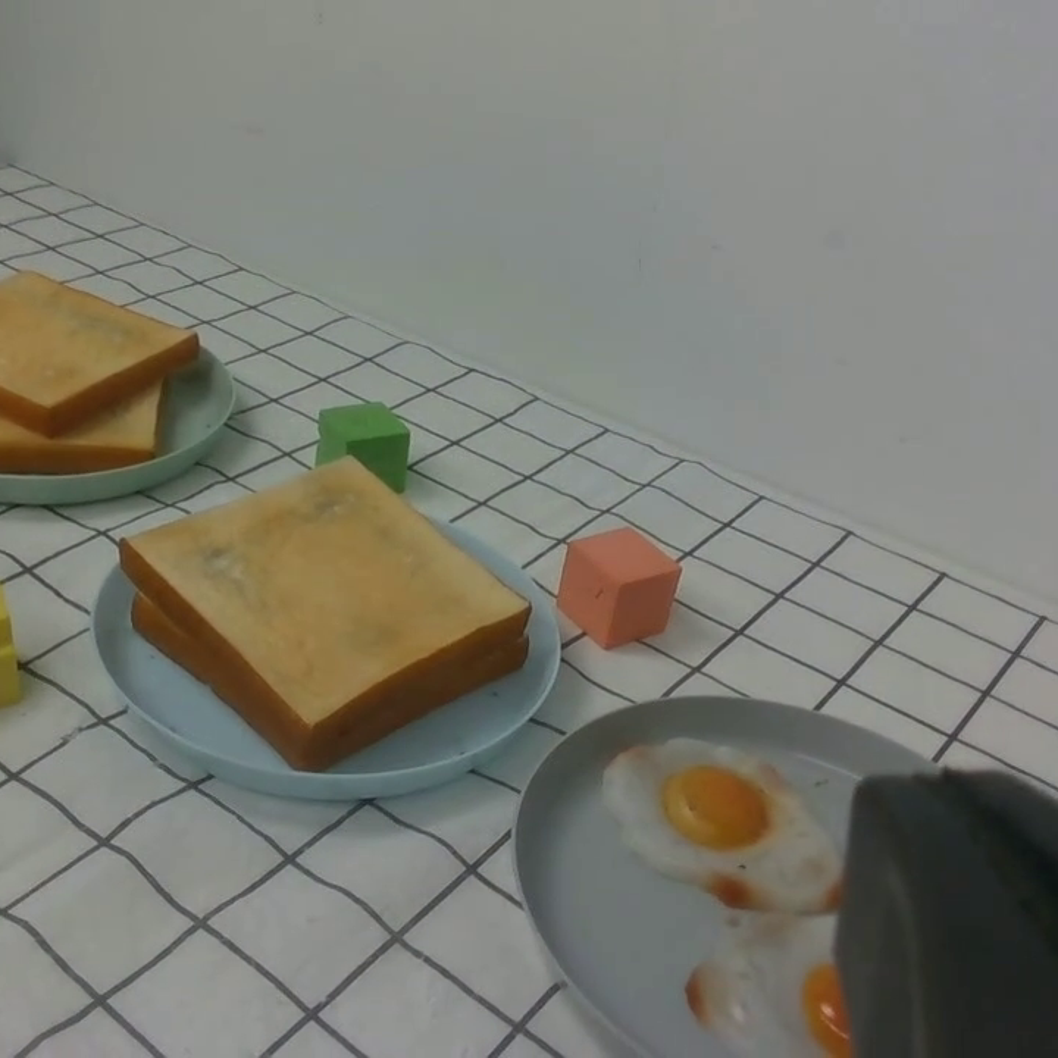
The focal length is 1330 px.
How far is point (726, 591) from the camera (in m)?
0.614
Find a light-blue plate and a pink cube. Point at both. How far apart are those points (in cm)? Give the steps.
Light-blue plate: pixel (450, 739), depth ~ 50.5 cm
Pink cube: pixel (620, 575), depth ~ 55.4 cm
Gap in the image plane ~ 9.5 cm
Depth gap = 55.4 - 50.5 = 4.9 cm
Total distance = sqrt(gap in the image plane**2 + depth gap**2) = sqrt(9.5**2 + 4.9**2) = 10.7 cm
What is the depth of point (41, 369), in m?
0.655
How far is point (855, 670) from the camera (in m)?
0.572
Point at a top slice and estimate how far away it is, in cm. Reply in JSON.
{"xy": [38, 354], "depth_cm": 66.7}
